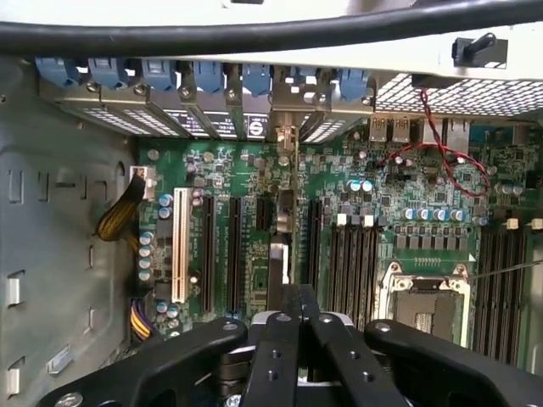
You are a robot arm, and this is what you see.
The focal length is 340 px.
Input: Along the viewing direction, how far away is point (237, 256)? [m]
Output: The depth is 0.259 meters.
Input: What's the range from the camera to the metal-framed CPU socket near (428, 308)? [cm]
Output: About 27.1 centimeters from the camera.
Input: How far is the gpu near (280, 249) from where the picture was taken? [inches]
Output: I'd say 7.8 inches.
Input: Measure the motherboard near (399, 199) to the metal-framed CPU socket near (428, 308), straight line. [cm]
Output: Around 9.3 centimeters, point to point.
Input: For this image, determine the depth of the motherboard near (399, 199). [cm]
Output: It's 26.7 centimeters away.
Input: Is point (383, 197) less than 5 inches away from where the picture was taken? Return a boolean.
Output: false
